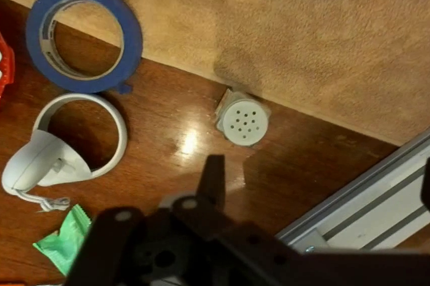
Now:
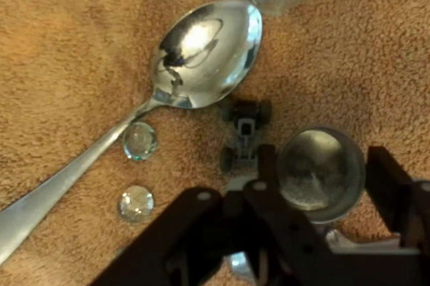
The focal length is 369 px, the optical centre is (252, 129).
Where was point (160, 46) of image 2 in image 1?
out of view
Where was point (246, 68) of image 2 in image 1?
out of view
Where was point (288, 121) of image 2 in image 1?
out of view
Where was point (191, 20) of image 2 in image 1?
out of view
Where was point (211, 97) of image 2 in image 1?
out of view
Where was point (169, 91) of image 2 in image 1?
out of view
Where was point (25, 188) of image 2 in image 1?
out of view
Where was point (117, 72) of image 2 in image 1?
out of view
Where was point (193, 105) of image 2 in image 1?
out of view
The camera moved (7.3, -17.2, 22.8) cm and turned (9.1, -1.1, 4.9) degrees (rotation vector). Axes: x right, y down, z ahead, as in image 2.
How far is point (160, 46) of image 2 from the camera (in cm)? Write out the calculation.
In image 1: out of view, so can't triangulate
Depth: about 18.0 cm
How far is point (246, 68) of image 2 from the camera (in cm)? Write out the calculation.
In image 1: out of view, so can't triangulate
Depth: about 17.6 cm
